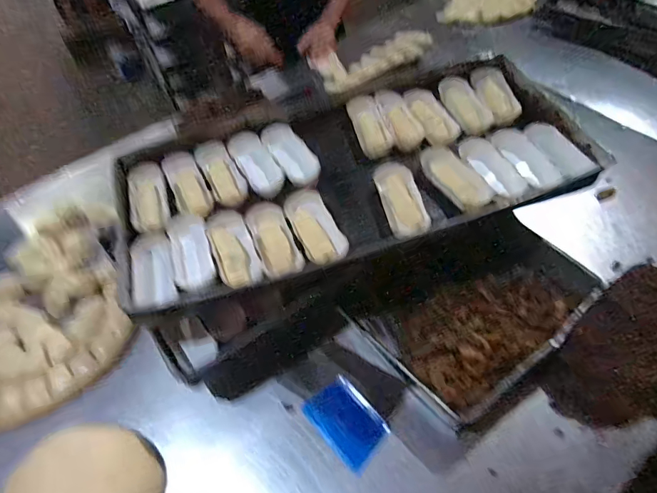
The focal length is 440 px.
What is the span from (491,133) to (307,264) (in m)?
0.44

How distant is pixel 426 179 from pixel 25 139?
1.01 metres

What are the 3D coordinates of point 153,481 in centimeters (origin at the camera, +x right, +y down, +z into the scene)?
(-25.7, 34.4, 65.1)

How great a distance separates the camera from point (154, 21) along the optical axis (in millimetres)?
2001

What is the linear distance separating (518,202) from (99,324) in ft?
2.45

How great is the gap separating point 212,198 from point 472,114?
0.52 m

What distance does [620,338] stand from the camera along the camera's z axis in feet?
2.25

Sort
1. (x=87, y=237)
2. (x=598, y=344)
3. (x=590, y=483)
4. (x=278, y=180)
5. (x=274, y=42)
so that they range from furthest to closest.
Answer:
(x=274, y=42)
(x=87, y=237)
(x=278, y=180)
(x=598, y=344)
(x=590, y=483)

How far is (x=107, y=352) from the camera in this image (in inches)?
29.46

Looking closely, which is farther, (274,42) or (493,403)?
(274,42)

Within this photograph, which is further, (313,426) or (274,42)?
(274,42)

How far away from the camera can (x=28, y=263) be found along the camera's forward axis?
86.2cm

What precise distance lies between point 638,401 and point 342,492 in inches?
18.14

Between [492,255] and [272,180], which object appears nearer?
[492,255]

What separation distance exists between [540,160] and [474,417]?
439mm

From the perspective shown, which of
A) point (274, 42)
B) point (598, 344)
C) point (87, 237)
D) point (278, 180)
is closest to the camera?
point (598, 344)

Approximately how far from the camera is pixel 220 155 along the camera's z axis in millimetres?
828

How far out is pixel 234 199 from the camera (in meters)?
0.79

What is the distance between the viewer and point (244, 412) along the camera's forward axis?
69.6 centimetres

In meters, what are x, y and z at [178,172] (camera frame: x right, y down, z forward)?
(-0.272, -0.135, 0.808)

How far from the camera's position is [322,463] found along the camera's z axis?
2.187ft

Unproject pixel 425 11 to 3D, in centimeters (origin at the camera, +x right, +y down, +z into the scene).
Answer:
(29.4, -71.3, 133.8)

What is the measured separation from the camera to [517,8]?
1.29m
